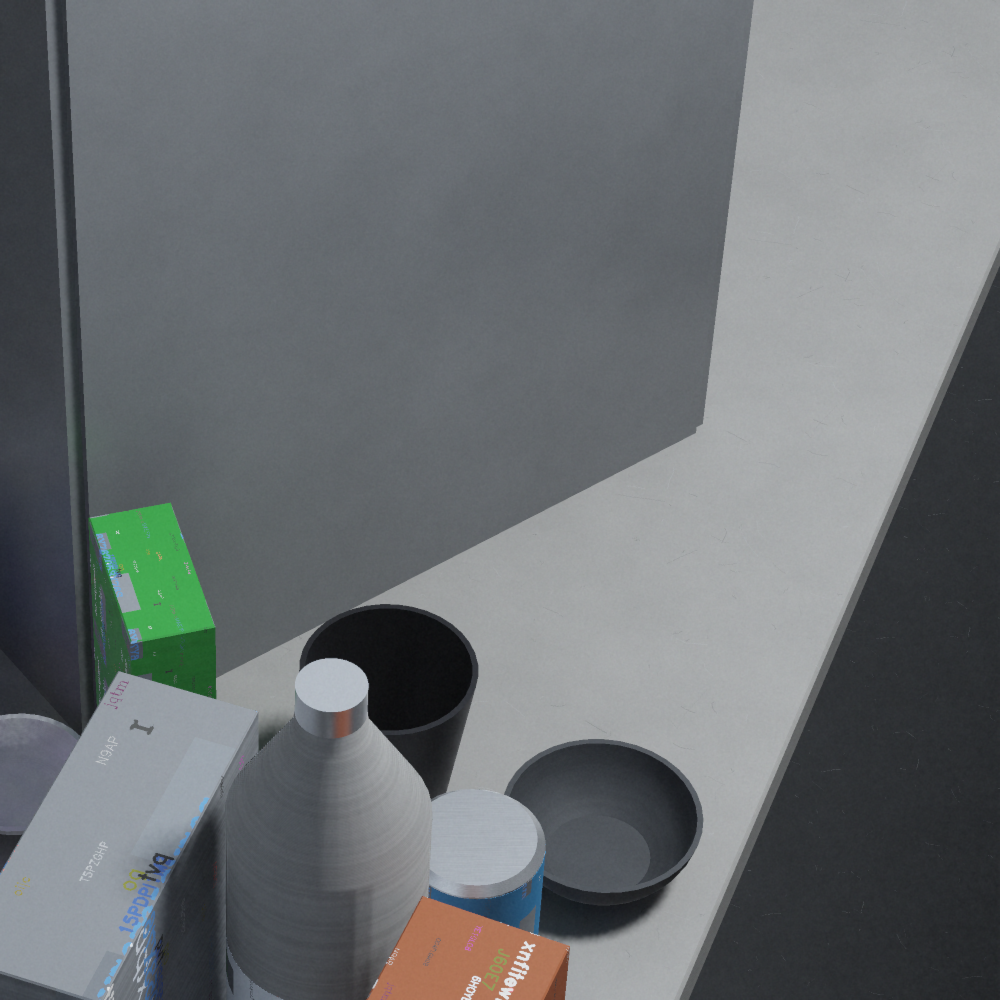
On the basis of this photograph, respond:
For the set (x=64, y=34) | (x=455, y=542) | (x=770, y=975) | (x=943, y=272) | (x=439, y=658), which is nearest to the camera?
(x=64, y=34)

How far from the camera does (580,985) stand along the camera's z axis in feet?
5.674

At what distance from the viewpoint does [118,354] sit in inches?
65.42

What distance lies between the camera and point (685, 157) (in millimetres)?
1855

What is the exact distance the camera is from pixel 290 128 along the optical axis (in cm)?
164.4

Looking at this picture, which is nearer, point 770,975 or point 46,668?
point 46,668

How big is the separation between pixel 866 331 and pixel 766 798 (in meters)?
0.372

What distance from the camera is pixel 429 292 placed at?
5.855 ft

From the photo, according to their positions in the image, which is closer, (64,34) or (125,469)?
(64,34)

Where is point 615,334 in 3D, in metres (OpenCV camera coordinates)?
(0.062, -0.090, 1.910)

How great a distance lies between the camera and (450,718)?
172.7cm

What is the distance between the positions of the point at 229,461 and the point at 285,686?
156 millimetres

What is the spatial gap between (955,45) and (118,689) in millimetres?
945

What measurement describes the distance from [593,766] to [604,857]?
4.9 cm

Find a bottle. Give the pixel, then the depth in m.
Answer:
[322, 849], 1.460 m

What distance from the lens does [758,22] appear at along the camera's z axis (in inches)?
90.76

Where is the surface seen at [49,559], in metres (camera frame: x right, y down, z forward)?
(-0.225, 0.030, 1.762)

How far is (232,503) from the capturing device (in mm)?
1785
